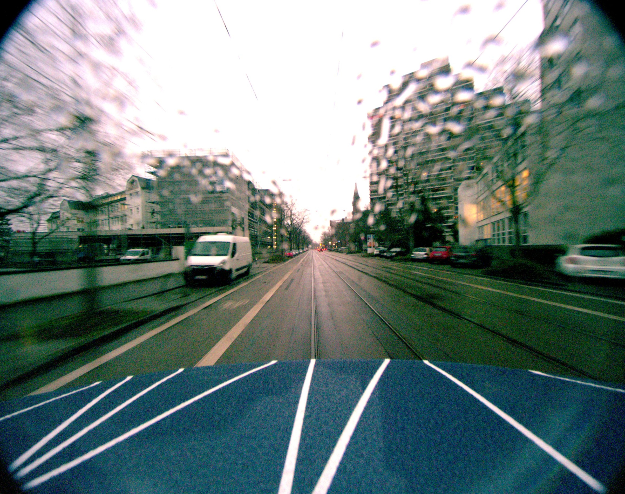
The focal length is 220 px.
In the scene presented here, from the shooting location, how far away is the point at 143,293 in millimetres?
8726

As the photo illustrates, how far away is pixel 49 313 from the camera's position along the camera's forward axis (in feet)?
20.2

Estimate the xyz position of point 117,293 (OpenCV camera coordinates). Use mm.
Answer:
(-7827, 1758, 8729)

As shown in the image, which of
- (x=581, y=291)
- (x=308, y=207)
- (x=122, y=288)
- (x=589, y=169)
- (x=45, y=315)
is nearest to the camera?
(x=45, y=315)

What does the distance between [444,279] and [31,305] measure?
15.7m

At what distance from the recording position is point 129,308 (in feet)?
22.0

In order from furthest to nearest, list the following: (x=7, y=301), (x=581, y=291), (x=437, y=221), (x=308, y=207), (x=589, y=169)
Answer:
(x=308, y=207) → (x=437, y=221) → (x=589, y=169) → (x=581, y=291) → (x=7, y=301)

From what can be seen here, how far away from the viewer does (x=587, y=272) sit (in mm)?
8074

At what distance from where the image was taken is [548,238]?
1771 centimetres

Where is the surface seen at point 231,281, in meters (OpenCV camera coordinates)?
(-4.03, 1.55, 10.80)

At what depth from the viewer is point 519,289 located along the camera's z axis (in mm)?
8078

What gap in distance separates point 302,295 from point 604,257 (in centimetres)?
1092

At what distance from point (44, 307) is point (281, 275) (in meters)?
9.57

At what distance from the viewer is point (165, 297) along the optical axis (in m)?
8.40

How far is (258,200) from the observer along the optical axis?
63.6 m

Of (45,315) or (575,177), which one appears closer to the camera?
(45,315)

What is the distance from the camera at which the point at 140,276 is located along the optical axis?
11.2 meters

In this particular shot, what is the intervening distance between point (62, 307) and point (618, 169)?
32.2m

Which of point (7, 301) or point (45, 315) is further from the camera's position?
point (7, 301)

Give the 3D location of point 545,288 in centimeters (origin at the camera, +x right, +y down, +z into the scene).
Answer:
(844, 143, 798)

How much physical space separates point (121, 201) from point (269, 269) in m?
70.9

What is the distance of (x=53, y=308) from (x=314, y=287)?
8.96 metres

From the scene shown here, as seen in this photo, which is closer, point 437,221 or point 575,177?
point 575,177
